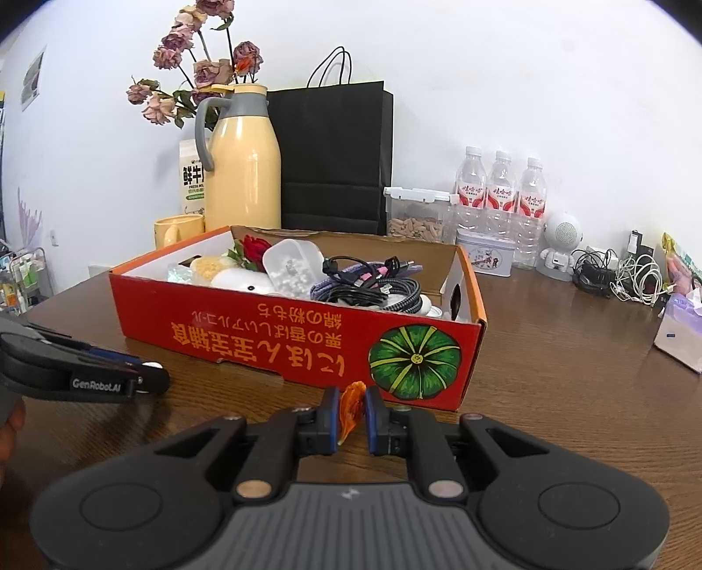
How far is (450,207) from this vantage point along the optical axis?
20.82 inches

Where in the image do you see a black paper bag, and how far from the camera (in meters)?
(334, 154), 0.556 meters

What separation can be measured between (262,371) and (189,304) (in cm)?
7.8

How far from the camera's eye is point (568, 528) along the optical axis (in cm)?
3.8

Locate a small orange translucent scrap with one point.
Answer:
[351,404]

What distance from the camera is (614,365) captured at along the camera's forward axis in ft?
0.90

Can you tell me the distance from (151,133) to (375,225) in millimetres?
795

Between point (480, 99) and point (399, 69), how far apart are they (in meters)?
0.18

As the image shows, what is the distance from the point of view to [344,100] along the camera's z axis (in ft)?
1.66

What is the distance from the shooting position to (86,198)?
3.090 feet

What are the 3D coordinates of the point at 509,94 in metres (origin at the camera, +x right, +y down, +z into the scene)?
(0.325, -0.457, 0.499)

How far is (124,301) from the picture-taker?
260 mm

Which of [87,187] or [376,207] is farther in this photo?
[87,187]

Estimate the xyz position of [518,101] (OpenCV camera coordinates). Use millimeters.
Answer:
(345, -444, 498)

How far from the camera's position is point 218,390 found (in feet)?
0.75

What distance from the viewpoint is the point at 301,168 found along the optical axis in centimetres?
58.8

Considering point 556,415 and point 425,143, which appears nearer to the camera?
point 556,415

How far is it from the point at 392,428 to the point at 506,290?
446 mm

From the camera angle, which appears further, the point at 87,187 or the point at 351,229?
the point at 87,187
